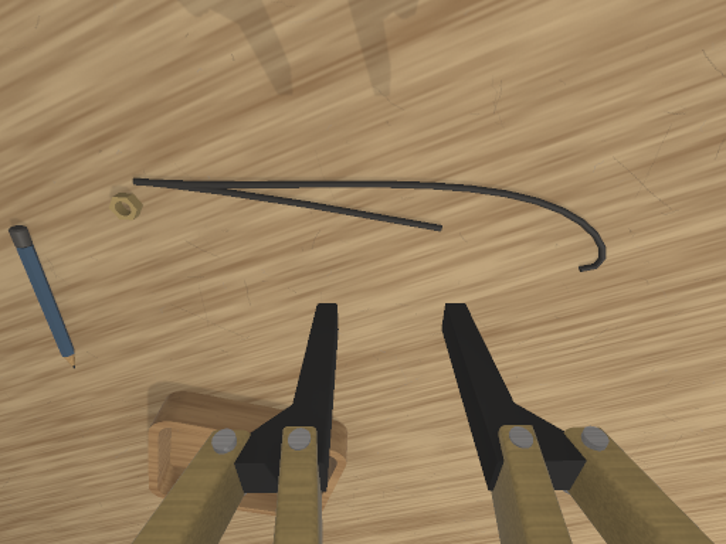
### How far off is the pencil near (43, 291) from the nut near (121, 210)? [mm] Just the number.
84

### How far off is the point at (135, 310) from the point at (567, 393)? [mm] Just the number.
321

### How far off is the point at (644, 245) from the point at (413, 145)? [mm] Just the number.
151

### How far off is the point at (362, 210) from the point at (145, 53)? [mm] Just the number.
122

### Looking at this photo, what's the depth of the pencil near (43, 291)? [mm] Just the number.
224

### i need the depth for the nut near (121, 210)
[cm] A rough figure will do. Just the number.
20

